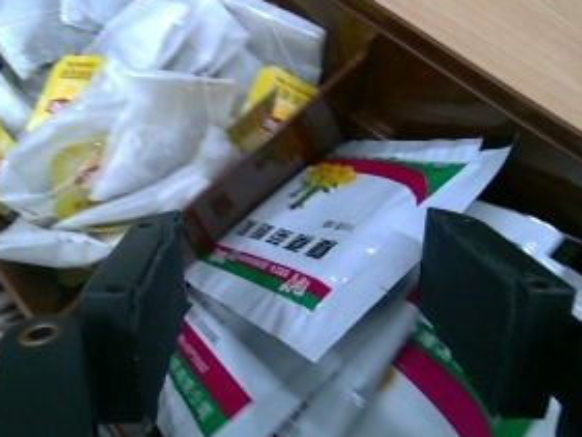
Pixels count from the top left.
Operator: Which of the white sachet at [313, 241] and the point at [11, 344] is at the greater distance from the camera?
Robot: The white sachet at [313, 241].
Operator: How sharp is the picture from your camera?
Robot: It is rather soft and slightly blurry, with fine print hard to read.
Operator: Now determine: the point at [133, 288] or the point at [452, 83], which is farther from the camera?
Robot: The point at [452, 83].
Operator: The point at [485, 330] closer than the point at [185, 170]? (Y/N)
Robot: Y.
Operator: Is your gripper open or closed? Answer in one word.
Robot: Open
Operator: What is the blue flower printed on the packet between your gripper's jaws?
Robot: The flower design is yellow, not blue.
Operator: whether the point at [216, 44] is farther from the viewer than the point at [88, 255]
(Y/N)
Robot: Y.
